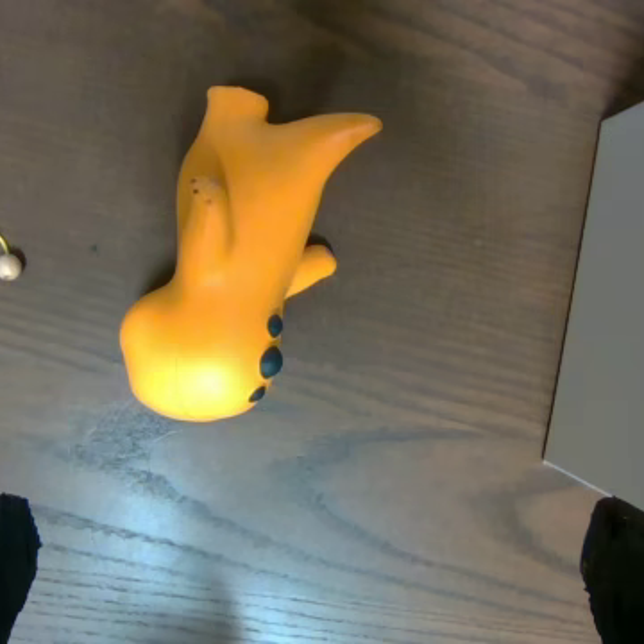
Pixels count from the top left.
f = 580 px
(1) Estimate the camera's range to the eye at (271, 358).
A) 0.235 meters B) 0.427 meters
Solution: A)
(2) I'm aiming for the eye at (271, 358): left or right from here?
A) left B) right
Solution: A)
(3) Looking at the image, does the orange animal toy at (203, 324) sit to the right of the end effector?
A) Yes B) No
Solution: B)
(4) What forward distance along the tool axis separates the fingertips from the orange animal toy?
A) 0.076 meters B) 0.132 meters C) 0.229 meters
Solution: B)
